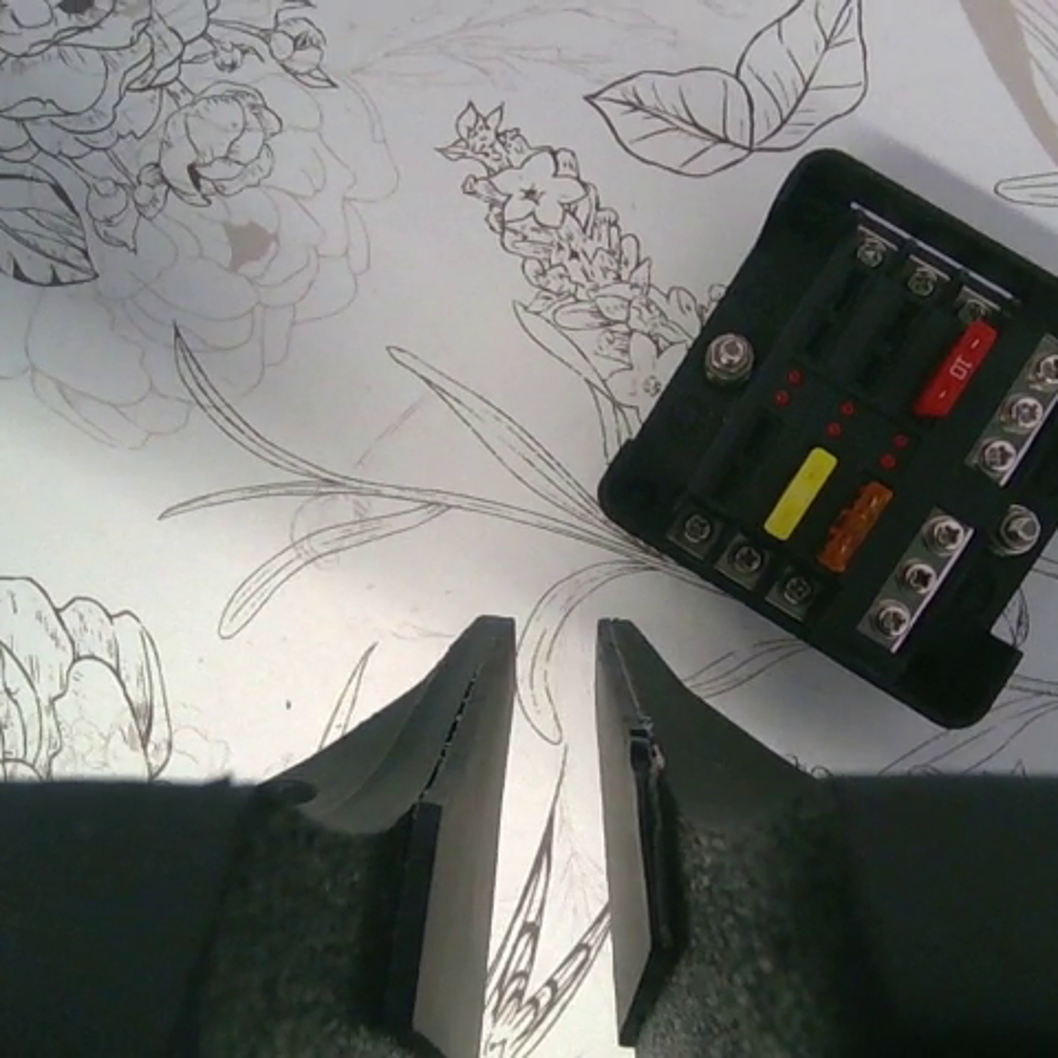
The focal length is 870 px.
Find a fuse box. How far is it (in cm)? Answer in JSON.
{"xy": [895, 406], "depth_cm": 17.6}
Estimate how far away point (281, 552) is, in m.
0.215
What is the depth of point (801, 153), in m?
0.201
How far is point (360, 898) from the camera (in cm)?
4.8
